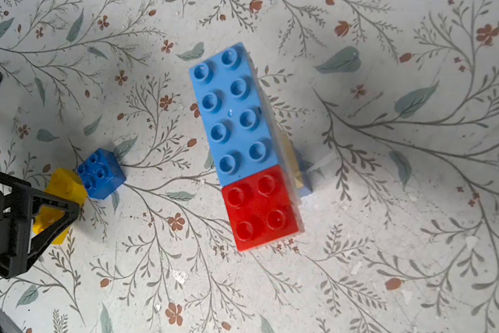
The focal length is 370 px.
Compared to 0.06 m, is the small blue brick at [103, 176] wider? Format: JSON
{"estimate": false}
